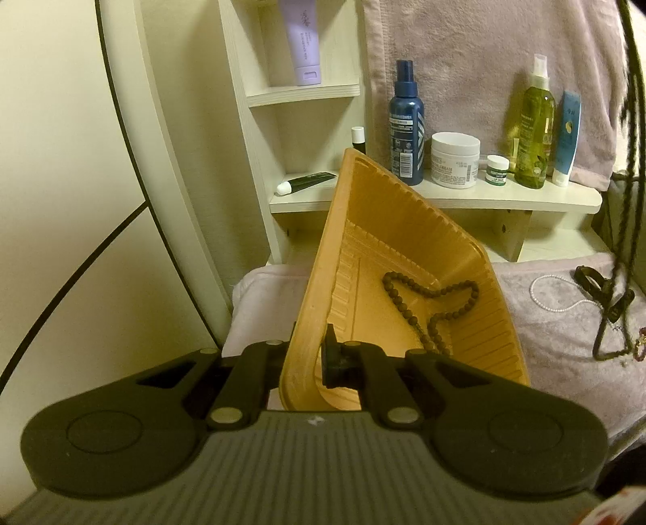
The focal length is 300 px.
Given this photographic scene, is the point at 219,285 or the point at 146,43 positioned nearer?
the point at 146,43

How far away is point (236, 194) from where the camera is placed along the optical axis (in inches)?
18.34

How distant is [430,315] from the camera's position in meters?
0.297

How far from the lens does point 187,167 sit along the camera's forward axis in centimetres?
43.7

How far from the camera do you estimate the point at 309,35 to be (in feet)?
0.860

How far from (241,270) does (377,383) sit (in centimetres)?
52.0

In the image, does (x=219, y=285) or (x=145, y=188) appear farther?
(x=219, y=285)

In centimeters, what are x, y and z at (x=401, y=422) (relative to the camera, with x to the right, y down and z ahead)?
(1.8, 3.5, 5.6)

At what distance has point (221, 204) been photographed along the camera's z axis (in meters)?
0.479

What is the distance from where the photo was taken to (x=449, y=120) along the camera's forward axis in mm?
336

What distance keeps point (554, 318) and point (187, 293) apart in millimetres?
614

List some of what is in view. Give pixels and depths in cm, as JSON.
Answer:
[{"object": "orange plastic tray", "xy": [387, 225], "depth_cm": 32.6}, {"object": "lilac towel", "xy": [565, 335], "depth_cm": 24.8}, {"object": "white shelf", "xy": [444, 198], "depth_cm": 32.8}, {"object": "blue spray bottle", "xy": [405, 120], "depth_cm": 30.6}, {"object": "green bottle", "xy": [535, 125], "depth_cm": 27.9}, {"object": "white cream jar", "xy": [454, 160], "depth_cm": 31.7}]

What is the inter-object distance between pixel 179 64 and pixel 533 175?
0.517 metres

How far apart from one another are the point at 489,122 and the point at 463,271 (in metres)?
0.206

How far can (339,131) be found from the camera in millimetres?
385

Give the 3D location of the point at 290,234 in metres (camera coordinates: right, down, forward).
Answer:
(-0.039, -0.033, 0.426)

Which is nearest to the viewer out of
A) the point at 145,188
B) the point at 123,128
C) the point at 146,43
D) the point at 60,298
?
the point at 60,298

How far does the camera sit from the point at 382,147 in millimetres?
368
